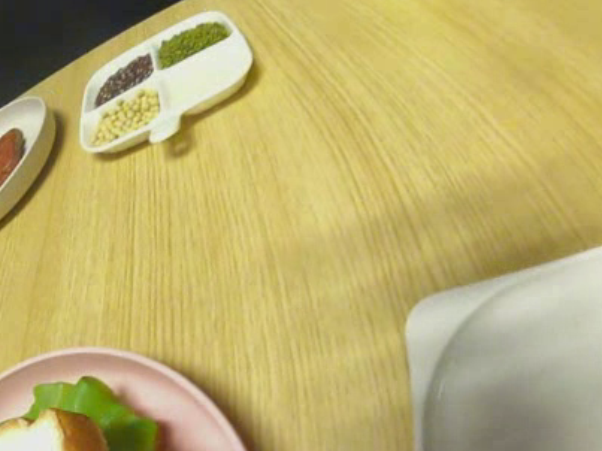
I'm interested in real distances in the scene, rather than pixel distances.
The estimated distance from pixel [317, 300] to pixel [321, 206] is 6 cm.
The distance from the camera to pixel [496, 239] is 20 cm.
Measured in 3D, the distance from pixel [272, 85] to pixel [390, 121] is 10 cm.
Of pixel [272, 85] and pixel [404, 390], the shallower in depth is pixel [404, 390].
